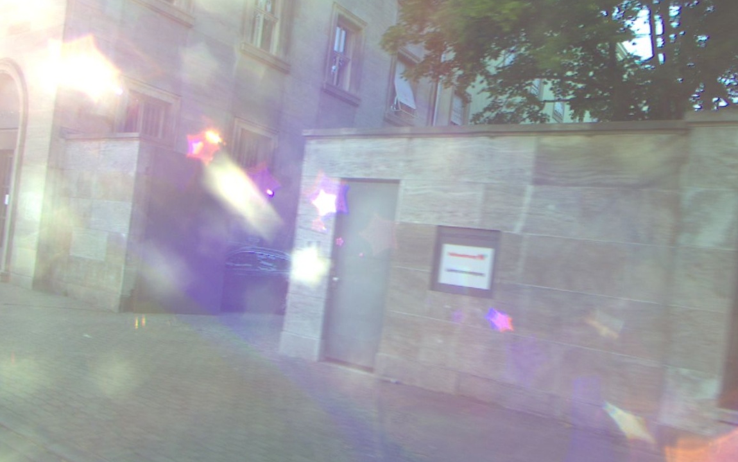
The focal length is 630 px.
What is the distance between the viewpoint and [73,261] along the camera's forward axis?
1264cm

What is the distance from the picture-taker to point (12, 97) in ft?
47.8

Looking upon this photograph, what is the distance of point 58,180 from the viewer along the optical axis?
43.0ft

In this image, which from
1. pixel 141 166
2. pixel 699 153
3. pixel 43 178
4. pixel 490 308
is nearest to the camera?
pixel 699 153

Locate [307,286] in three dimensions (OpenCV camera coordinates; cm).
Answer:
(-87, 77, 897)

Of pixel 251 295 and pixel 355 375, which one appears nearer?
pixel 355 375

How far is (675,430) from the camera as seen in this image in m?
5.73

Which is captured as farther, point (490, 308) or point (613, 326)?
point (490, 308)

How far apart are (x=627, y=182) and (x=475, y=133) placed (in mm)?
1894

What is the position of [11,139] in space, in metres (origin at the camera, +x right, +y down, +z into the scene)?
(-7.96, -1.95, 14.49)

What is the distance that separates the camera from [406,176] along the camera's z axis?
8194 millimetres

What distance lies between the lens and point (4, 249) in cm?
1364

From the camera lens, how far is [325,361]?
875 cm

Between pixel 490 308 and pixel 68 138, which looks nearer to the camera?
pixel 490 308

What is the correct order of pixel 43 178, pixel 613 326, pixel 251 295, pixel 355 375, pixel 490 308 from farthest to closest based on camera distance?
pixel 251 295 > pixel 43 178 > pixel 355 375 > pixel 490 308 > pixel 613 326

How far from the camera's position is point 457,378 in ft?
24.3

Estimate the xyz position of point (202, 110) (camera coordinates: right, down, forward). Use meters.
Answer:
(-4.07, -2.81, 15.88)

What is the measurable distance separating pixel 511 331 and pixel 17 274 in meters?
10.8

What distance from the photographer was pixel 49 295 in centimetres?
1276

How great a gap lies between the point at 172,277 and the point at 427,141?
6463 mm

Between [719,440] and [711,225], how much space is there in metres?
1.88

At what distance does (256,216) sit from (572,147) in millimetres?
11675

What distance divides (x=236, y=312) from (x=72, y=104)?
5400 mm
